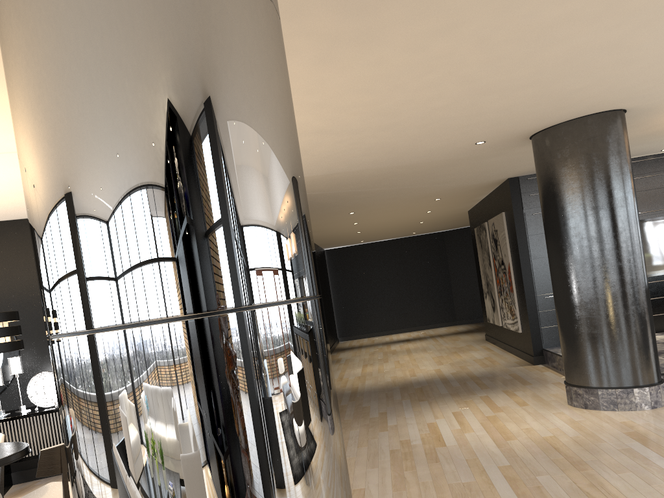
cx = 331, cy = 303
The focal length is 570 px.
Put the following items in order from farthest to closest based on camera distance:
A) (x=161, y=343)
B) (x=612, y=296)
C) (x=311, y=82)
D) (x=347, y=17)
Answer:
(x=612, y=296), (x=311, y=82), (x=347, y=17), (x=161, y=343)

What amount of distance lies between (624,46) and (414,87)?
131 centimetres

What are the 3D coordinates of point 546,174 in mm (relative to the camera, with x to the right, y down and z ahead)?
(2093, -1263, 5573)

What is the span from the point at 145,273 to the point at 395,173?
601 cm

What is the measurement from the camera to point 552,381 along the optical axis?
277 inches

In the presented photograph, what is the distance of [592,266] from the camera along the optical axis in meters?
5.32

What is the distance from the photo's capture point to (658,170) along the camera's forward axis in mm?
8056

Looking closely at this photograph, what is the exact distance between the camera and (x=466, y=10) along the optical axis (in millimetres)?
2755

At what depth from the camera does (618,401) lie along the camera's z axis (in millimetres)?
5302

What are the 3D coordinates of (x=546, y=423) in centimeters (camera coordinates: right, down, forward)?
(197, 110, 526)

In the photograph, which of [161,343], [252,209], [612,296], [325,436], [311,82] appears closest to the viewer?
[161,343]

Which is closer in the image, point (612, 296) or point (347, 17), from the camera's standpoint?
point (347, 17)

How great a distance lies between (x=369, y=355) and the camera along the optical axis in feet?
40.7

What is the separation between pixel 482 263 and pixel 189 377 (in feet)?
35.0

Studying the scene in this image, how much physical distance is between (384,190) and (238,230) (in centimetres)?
702

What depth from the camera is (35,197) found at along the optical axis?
0.98 meters

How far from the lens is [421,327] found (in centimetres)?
1655

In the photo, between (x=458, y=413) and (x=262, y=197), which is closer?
(x=262, y=197)

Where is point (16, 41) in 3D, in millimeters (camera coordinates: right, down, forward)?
(-526, -437, 955)

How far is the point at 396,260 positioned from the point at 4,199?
12.4 meters

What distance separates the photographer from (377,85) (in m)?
3.62

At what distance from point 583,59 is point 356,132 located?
67.4 inches

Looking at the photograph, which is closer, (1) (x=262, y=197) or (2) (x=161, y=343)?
(2) (x=161, y=343)
